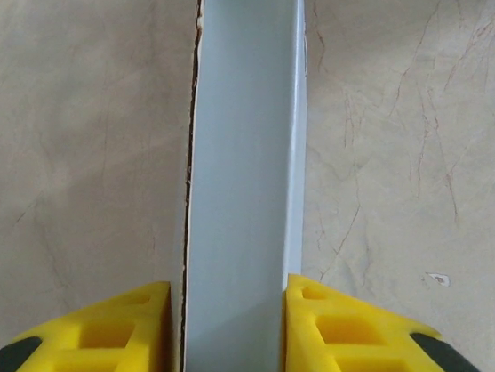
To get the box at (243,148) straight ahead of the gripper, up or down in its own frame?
up

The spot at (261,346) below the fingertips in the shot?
yes

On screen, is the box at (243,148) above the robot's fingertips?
yes

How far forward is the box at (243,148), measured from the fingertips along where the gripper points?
7 mm

